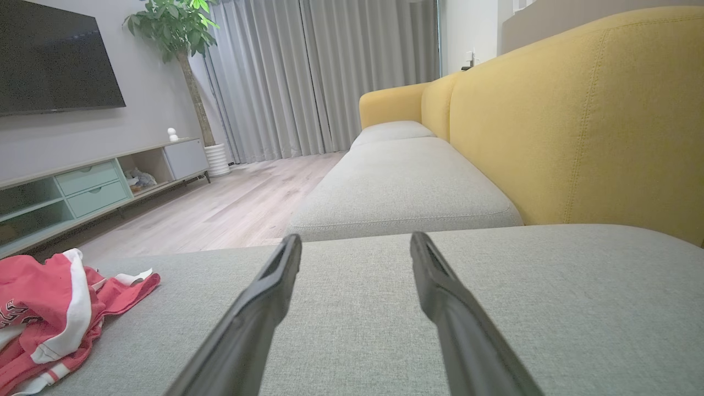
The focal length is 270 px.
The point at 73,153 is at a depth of 1949 mm.
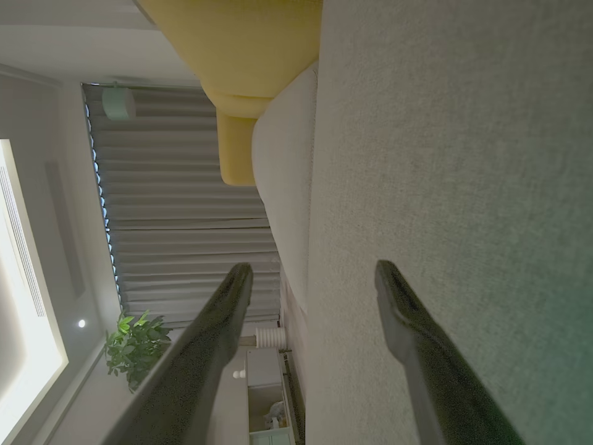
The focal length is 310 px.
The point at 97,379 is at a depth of 3156 mm.
